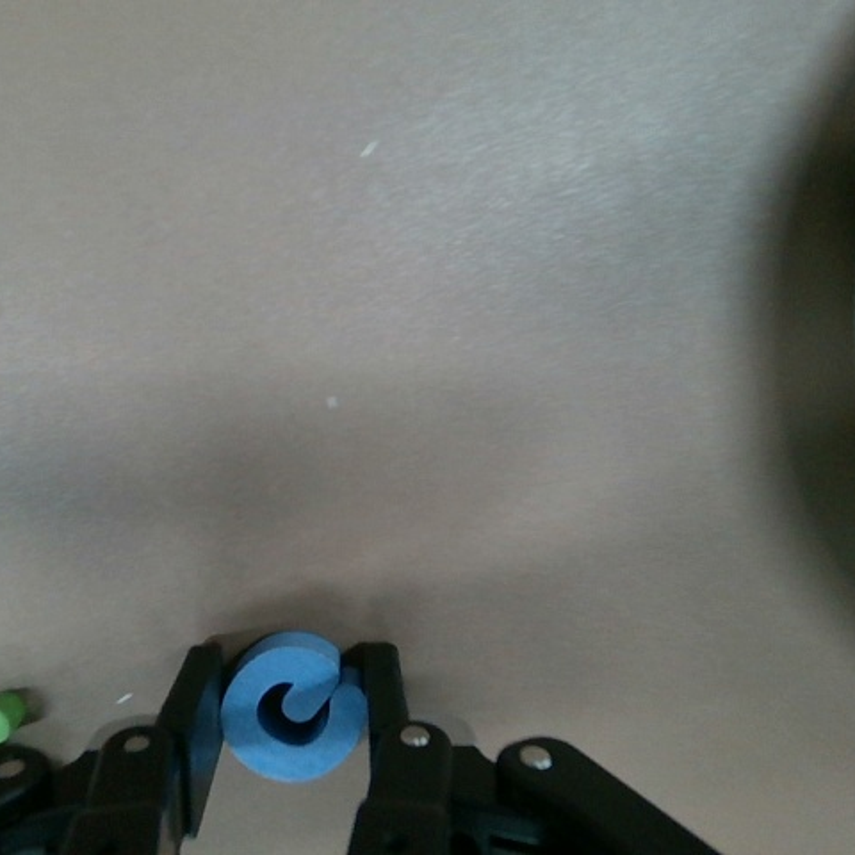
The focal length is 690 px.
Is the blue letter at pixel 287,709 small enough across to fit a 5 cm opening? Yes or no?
yes
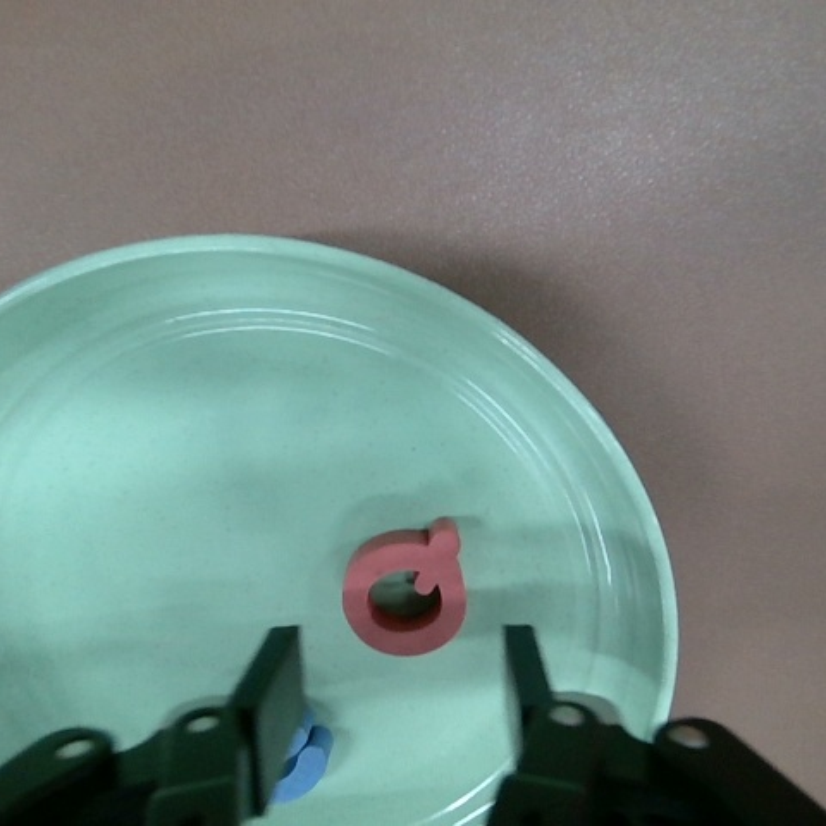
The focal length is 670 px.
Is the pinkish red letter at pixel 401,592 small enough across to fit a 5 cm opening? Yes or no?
yes
